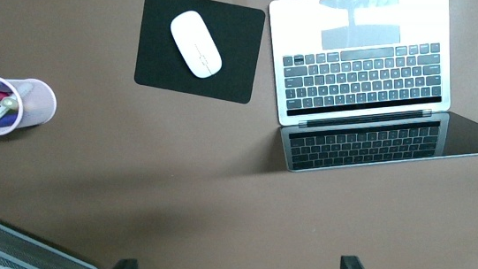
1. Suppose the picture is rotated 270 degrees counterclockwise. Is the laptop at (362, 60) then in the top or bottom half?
bottom
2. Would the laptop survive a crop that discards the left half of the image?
yes
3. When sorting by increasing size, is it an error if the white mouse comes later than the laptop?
yes
